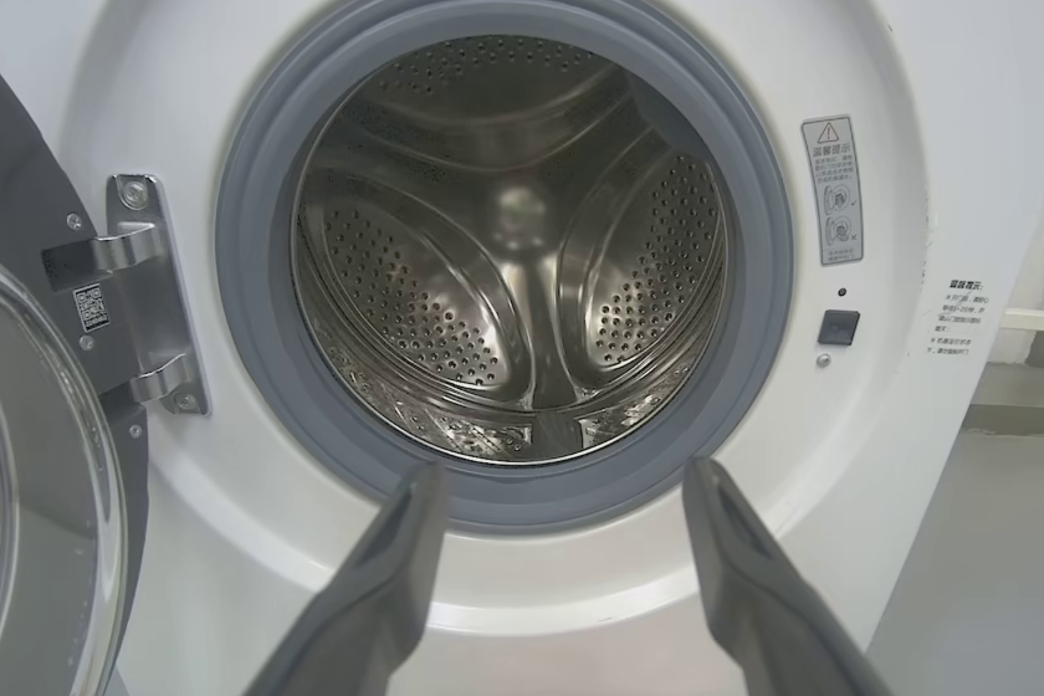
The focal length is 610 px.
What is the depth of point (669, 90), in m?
0.32
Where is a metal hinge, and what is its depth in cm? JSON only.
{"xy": [113, 269], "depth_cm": 31.1}
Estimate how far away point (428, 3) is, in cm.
29.6
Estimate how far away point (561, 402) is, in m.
0.82
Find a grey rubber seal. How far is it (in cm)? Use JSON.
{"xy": [445, 1], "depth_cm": 29.6}
